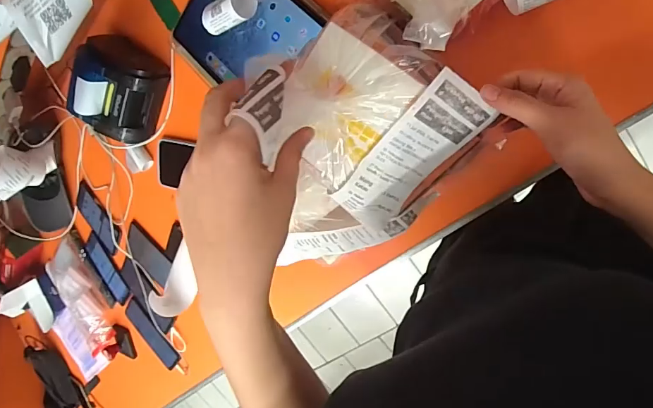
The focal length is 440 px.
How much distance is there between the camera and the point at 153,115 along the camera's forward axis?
0.658 meters

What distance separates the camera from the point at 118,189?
0.744 metres

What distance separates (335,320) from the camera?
160.3 centimetres

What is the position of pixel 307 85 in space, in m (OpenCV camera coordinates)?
(-0.018, -0.088, 0.319)

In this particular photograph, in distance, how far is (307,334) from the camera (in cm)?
164.1

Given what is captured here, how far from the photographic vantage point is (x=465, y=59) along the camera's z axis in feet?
1.275

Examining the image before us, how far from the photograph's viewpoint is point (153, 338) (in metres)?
0.835

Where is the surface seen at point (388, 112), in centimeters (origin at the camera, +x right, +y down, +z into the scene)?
(4.5, -7.0, 32.4)

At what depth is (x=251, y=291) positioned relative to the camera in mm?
261

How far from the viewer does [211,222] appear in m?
0.255

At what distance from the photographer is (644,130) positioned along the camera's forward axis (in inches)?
37.61

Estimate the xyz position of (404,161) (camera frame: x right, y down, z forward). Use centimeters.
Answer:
(6.0, -3.4, 33.6)
